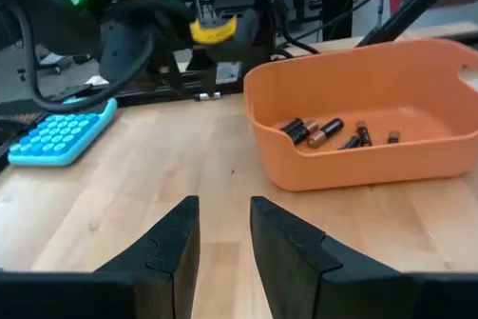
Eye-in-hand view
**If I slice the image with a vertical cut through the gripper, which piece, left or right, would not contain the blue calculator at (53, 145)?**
right

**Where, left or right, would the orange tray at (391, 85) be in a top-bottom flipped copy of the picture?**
right

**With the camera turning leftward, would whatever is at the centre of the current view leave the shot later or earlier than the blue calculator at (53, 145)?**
earlier

